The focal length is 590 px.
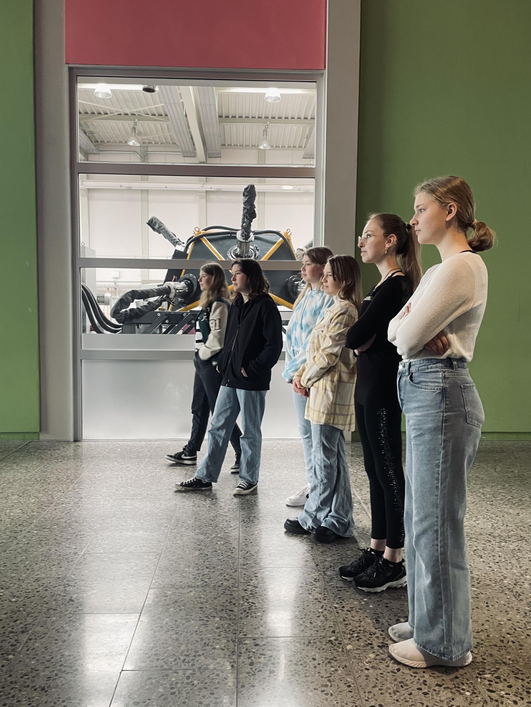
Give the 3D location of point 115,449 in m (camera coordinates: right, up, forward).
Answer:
(-1.35, -0.86, 5.25)

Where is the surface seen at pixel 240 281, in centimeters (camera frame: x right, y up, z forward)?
(-16, 47, 383)

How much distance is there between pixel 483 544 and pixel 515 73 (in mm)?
4437

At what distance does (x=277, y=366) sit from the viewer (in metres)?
5.73

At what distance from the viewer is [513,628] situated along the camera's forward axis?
2289mm

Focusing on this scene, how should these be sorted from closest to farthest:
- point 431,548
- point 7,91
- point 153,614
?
1. point 431,548
2. point 153,614
3. point 7,91

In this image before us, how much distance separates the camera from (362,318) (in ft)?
8.07

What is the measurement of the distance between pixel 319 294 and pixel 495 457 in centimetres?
271

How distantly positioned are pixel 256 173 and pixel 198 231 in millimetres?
781

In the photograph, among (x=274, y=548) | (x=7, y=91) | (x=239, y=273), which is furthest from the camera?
(x=7, y=91)

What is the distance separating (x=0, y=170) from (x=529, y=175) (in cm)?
487

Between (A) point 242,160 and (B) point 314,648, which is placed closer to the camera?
(B) point 314,648

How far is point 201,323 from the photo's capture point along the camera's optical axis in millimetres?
4422

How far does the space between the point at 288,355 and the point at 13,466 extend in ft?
8.26

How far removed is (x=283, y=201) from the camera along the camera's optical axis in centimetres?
564

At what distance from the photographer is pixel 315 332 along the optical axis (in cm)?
308

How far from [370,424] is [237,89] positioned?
4.19 m

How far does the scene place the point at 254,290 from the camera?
386 cm

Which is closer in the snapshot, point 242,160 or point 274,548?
point 274,548

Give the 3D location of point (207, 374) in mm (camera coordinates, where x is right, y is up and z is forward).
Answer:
(-439, -160, 4422)

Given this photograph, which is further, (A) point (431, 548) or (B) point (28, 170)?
(B) point (28, 170)

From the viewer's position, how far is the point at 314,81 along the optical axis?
18.0 feet

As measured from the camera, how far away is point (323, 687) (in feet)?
6.23
